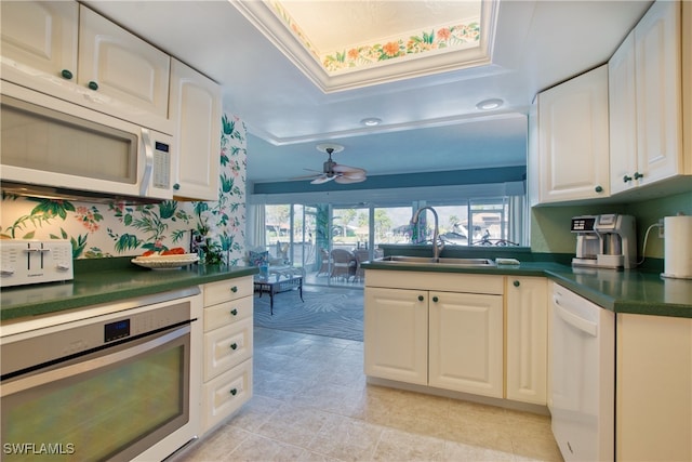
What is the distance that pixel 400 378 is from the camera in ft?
6.91

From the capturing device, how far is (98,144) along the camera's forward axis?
1361 mm

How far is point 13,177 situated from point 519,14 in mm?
2108

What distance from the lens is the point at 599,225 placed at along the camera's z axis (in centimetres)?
196

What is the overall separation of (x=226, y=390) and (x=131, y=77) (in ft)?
5.41

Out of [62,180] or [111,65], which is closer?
[62,180]

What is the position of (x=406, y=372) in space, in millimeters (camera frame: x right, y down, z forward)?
(402, 948, 2092)

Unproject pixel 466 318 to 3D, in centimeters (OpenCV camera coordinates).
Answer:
(75, 54, 194)

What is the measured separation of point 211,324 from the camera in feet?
5.12

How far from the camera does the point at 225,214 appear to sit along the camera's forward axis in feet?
8.22

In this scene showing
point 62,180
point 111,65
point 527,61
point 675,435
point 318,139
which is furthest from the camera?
point 318,139

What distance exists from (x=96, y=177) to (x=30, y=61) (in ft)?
1.50

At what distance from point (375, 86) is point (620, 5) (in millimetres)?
1244

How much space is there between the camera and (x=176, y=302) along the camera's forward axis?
1.36 meters

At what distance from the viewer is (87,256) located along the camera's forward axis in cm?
164

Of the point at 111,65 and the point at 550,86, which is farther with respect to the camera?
the point at 550,86

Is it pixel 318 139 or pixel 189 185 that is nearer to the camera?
pixel 189 185

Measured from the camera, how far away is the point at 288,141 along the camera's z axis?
11.1ft

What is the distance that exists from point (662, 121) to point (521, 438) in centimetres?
163

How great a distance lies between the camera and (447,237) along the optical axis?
6.11 meters

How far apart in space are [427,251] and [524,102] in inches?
52.8

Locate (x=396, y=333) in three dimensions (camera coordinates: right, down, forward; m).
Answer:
(0.34, 0.70, 2.12)

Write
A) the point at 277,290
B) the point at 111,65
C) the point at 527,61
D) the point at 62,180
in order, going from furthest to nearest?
the point at 277,290 → the point at 527,61 → the point at 111,65 → the point at 62,180
